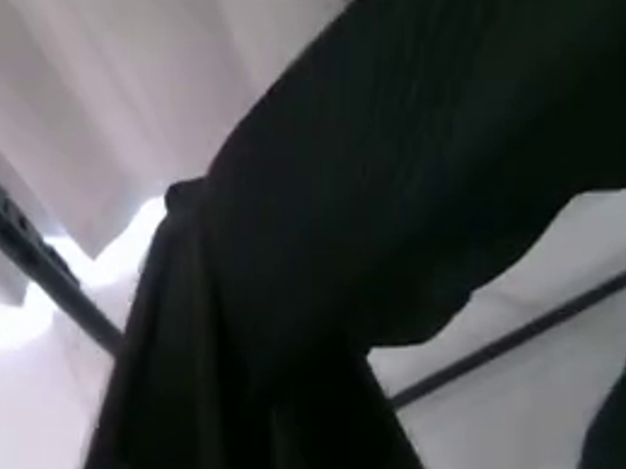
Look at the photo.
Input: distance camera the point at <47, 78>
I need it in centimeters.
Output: 102.9
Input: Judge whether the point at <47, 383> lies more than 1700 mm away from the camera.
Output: no
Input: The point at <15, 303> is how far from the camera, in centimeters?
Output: 117.3
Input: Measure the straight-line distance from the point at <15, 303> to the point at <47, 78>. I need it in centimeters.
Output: 36.8
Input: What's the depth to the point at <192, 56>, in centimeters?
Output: 110.4
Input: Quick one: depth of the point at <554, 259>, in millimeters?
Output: 1117
